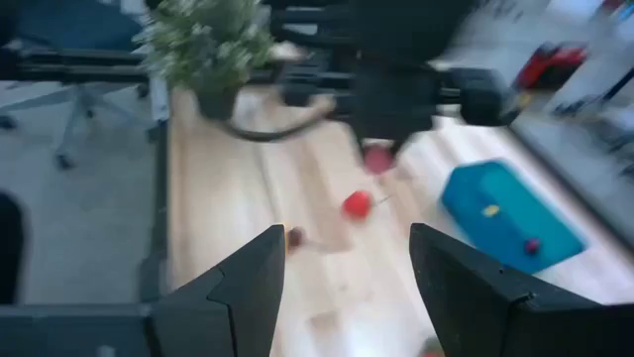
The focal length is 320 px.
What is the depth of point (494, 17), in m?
4.609
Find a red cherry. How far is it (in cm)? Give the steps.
Position in the image: (358, 203)
Edge pixels: (348, 215), (369, 194)
Size in the image = √((369 − 348)² + (215 − 194)²) = 30 px
Actual size ≈ 4.4 cm
Distance = focal length × actual size / size in the image = 320 × 4.4 / 30 = 46.9 cm
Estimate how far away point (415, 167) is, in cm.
59.4
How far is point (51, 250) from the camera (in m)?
1.199
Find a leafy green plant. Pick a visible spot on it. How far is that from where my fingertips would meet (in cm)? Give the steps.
Where the fingertips would meet: at (349, 235), depth ≈ 10.9 cm
Leafy green plant: at (203, 35), depth ≈ 41.4 cm
Ahead = object depth − fingertip depth = 41.4 − 10.9 = 30.5 cm
Right of the fingertips ≈ -15.9 cm
Down from the fingertips ≈ -20.7 cm
Total distance = √(ahead² + right² + down²) = √(30.5² + (-15.9)² + (-20.7)²) = 40.1 cm
